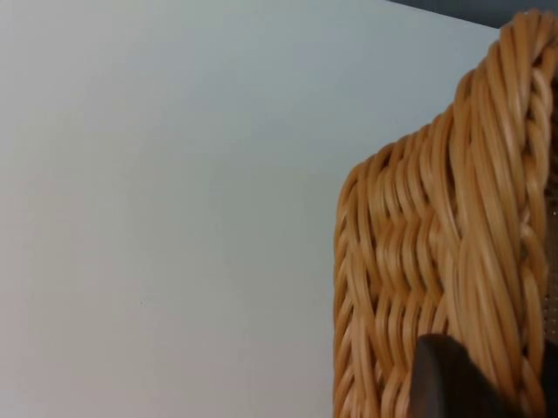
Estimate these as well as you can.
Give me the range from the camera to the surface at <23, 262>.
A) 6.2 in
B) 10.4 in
B

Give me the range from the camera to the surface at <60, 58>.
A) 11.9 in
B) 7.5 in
A

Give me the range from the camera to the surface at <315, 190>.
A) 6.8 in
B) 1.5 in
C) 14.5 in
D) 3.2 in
C

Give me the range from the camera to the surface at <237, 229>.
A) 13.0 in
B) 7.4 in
A

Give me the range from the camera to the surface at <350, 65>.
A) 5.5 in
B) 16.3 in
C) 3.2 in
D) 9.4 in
B

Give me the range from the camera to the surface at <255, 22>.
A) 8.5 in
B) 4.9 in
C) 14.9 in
C

